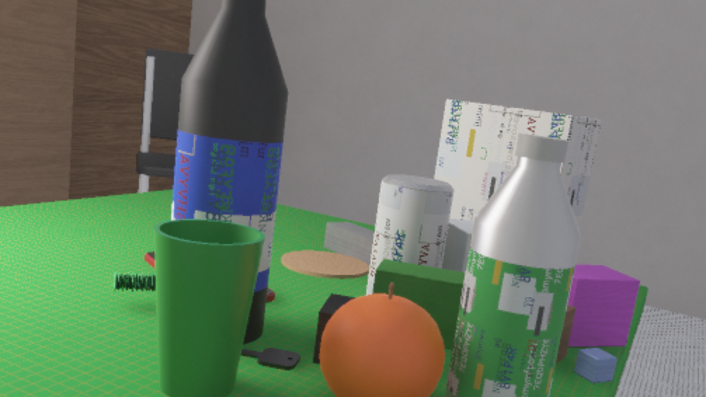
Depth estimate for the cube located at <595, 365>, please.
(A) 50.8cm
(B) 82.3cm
A
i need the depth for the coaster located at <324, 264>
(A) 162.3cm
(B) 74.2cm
B
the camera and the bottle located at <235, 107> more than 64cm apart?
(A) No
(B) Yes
A
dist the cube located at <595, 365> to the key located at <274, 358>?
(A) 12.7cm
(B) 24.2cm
B
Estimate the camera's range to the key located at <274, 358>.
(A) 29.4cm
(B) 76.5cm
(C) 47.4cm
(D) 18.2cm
C
